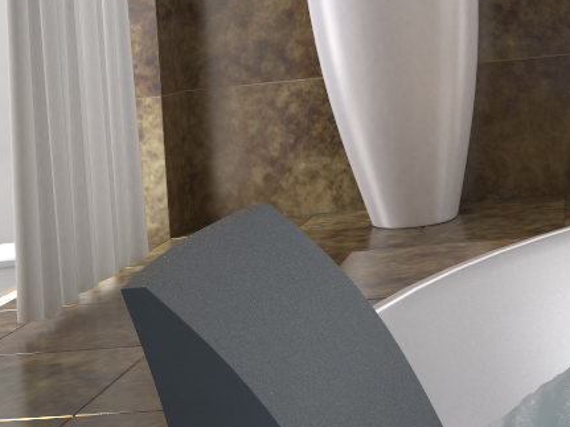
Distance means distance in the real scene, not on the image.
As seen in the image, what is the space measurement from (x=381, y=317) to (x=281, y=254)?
19 cm

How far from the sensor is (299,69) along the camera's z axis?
319 centimetres

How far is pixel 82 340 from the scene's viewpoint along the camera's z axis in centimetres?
219

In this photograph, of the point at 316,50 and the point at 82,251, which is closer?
the point at 82,251

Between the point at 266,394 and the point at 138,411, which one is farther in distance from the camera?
the point at 138,411

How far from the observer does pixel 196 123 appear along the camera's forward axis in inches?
129

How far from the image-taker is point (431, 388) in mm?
1203

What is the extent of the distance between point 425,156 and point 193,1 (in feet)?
2.83

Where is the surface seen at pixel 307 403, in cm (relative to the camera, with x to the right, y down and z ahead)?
(2, 13, 90)

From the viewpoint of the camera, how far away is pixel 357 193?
321 centimetres

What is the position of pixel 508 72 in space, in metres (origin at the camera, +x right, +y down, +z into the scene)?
(0.59, -0.35, 3.06)

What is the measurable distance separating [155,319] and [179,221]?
239 cm

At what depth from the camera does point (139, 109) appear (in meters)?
3.10

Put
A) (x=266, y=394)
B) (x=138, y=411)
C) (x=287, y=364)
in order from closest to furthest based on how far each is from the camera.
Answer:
1. (x=266, y=394)
2. (x=287, y=364)
3. (x=138, y=411)

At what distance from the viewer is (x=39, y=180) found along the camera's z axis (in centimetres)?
228

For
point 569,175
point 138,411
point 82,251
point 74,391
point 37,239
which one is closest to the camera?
point 138,411

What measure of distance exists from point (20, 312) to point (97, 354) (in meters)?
0.26

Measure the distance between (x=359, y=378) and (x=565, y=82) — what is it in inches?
85.2

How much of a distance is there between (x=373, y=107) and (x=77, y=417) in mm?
1211

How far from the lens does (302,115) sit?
126 inches

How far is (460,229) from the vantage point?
109 inches

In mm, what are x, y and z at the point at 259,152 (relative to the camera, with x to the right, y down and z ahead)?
(-70, -161, 3255)

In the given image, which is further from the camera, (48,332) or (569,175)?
(569,175)
